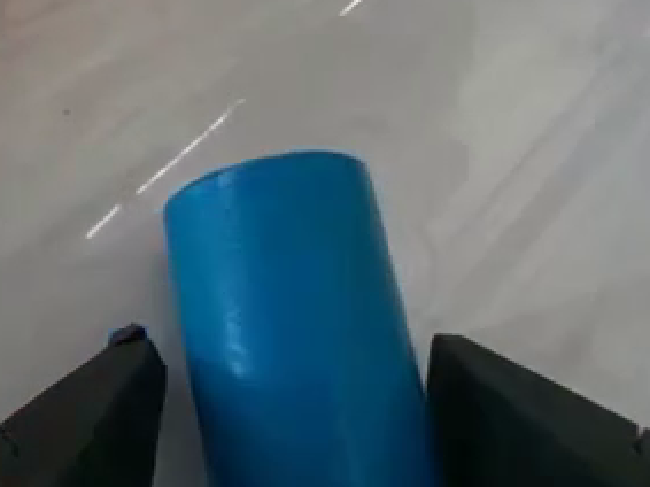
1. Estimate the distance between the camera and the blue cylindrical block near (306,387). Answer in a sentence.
The blue cylindrical block near (306,387) is at a depth of 91 mm.
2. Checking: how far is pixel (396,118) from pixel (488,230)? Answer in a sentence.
A string stretched from pixel (396,118) to pixel (488,230) would measure 27 mm.
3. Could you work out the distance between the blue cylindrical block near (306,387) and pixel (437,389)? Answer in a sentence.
The distance separating the blue cylindrical block near (306,387) and pixel (437,389) is roughly 22 mm.
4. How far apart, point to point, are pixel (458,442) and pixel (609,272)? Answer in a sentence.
In the real scene, pixel (458,442) and pixel (609,272) are separated by 67 mm, point to point.
